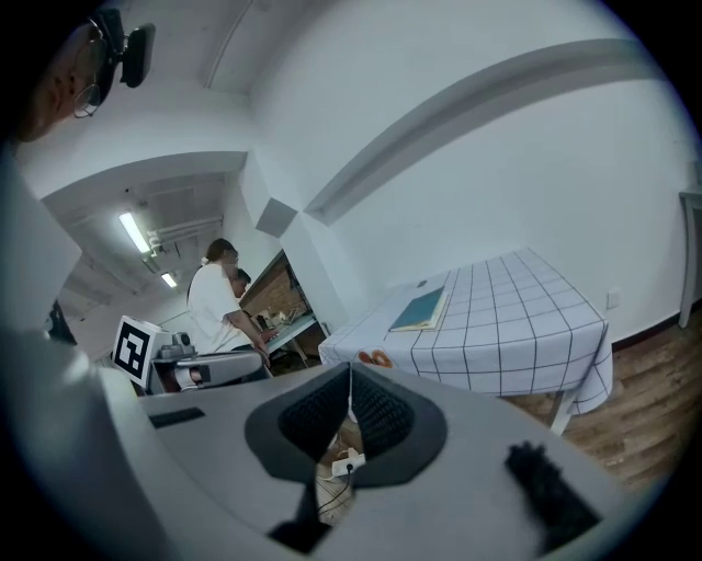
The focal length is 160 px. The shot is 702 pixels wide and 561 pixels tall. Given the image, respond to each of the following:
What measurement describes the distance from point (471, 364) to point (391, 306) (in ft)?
1.478

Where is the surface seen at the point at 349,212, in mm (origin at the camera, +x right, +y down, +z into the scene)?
(-21, -422, 998)

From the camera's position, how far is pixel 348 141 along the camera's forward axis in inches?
26.51

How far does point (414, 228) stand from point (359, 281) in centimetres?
52.5

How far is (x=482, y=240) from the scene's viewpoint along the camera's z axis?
627mm

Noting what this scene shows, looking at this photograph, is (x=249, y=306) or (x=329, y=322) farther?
(x=249, y=306)

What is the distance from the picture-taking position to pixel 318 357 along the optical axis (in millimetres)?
2095

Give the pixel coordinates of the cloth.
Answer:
[516,318]

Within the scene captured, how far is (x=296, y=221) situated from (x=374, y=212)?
1.742ft

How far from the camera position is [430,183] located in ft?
2.197

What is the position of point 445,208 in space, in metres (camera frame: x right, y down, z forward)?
(0.431, -0.326, 0.676)

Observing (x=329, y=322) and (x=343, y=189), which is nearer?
(x=343, y=189)

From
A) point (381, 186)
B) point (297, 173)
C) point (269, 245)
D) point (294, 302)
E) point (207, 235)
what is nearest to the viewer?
point (381, 186)

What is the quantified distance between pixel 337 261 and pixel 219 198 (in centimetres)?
277.2

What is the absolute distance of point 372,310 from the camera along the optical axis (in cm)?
76.5

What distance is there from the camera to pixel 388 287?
3.388 ft

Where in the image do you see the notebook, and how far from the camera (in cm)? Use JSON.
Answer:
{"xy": [419, 309], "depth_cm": 50.5}

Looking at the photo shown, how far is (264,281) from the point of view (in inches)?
89.67

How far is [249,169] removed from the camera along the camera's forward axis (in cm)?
98.6
